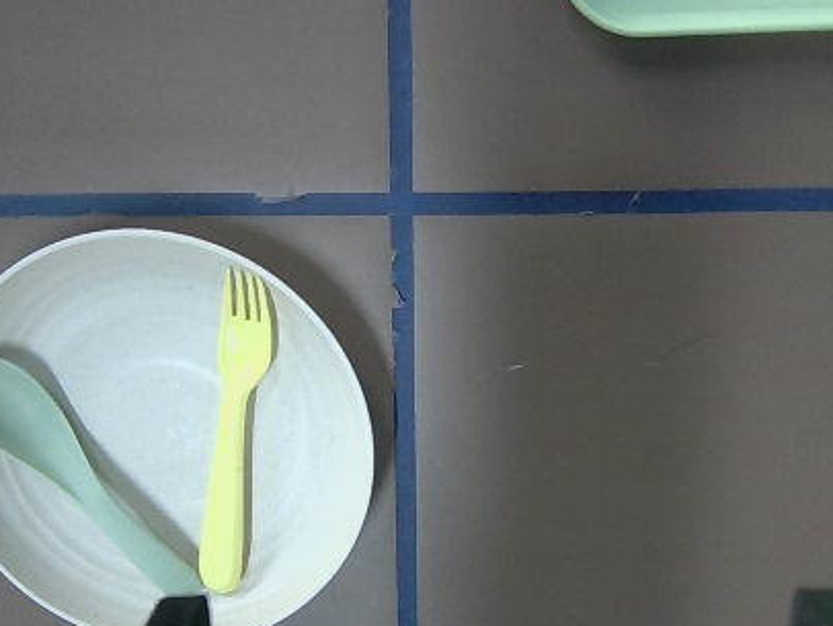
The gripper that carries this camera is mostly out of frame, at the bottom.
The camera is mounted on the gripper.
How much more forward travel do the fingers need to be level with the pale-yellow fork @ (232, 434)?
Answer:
10.7 inches
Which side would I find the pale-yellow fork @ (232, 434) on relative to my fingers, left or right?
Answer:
left
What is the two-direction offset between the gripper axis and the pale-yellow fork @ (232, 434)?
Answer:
left: 4.2 inches, down: 1.6 inches
